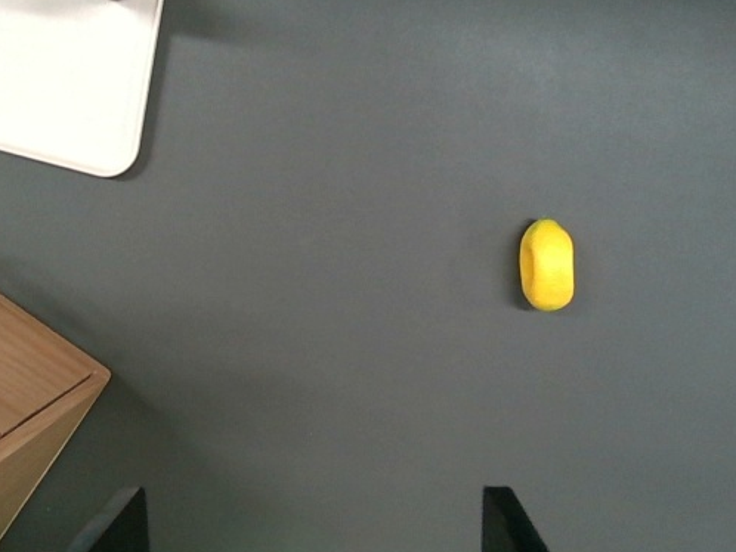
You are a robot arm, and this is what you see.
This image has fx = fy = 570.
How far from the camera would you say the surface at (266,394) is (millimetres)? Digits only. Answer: 582
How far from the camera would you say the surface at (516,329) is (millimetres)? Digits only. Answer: 570
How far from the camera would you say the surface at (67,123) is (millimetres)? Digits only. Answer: 532
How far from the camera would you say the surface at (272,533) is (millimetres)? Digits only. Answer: 611
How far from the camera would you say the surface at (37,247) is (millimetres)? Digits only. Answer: 554
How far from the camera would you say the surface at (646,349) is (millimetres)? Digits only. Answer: 573
